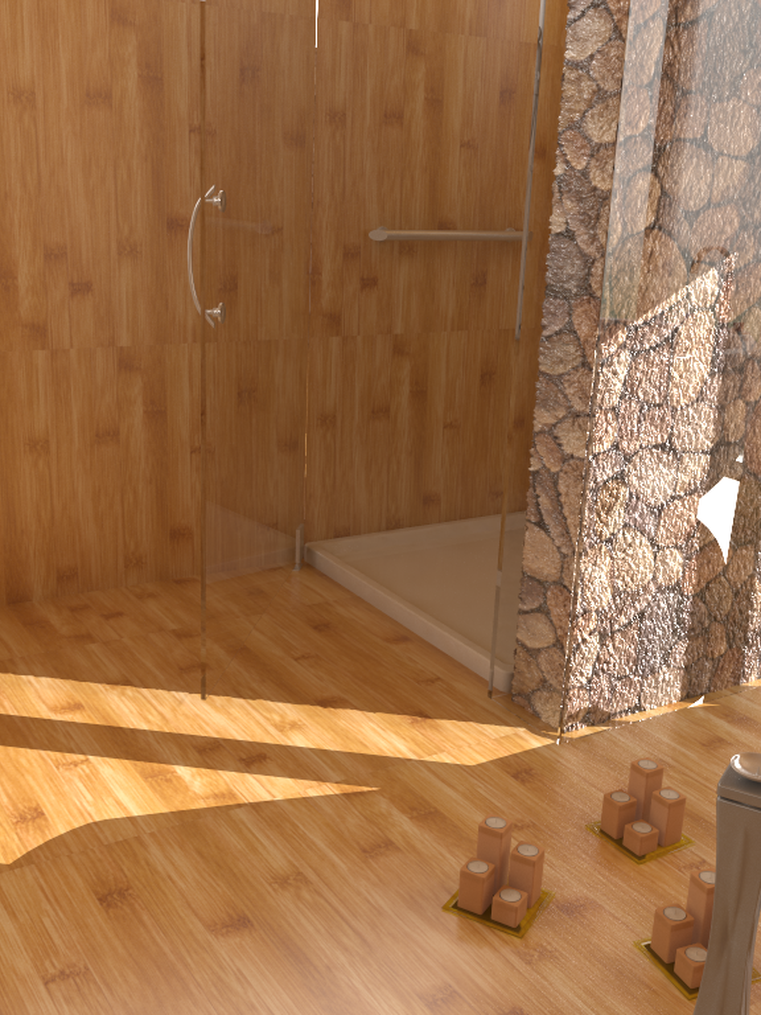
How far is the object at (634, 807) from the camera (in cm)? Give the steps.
Endpoints: (610, 792), (688, 843)
True span ≈ 16.9 cm
Span in pixels = √((688 - 610)² + (843 - 792)²) = 93 px
Focal length ≈ 1170 px
Depth = focal length · true span / span in pixels = 1170 · 16.9 / 93 = 212.6 cm
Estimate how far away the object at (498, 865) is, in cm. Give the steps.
Endpoints: (504, 817), (460, 915)
True span ≈ 17.4 cm
Span in pixels = √((504 - 460)² + (915 - 817)²) = 107 px
Depth = focal length · true span / span in pixels = 1170 · 17.4 / 107 = 190.3 cm
